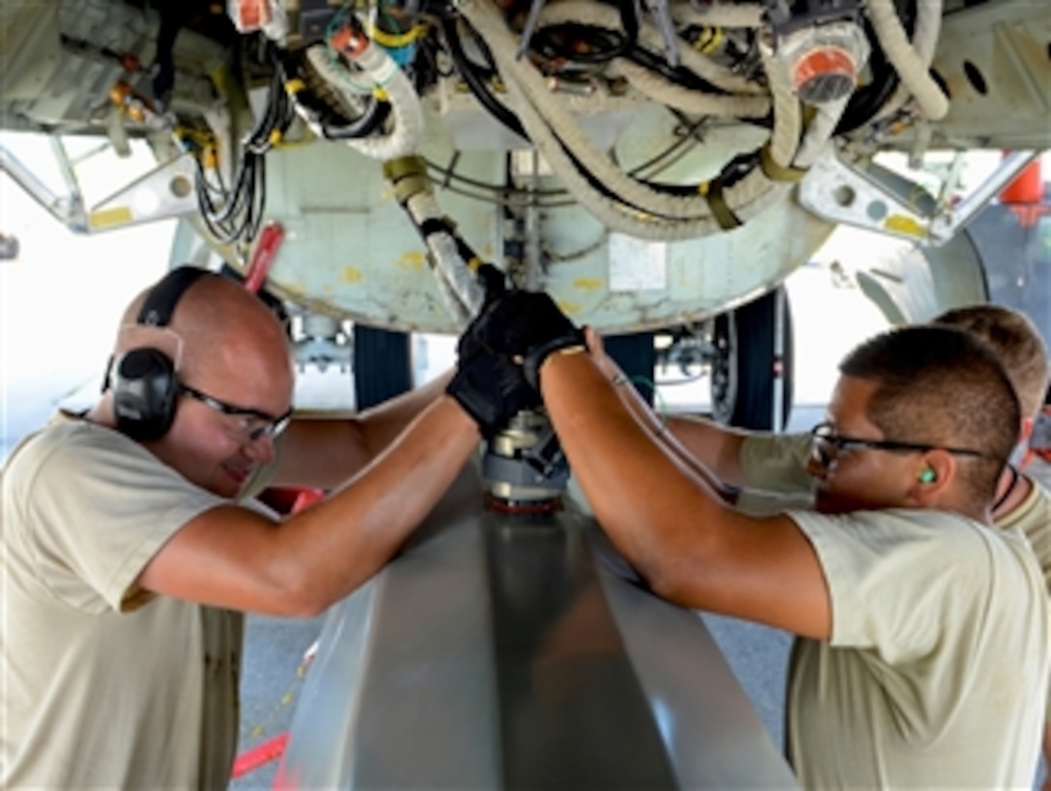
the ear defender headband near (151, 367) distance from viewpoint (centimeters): 185
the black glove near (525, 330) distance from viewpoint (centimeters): 189
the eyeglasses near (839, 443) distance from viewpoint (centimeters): 193
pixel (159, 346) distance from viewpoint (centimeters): 190
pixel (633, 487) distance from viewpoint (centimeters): 177
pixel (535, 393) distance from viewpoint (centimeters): 189
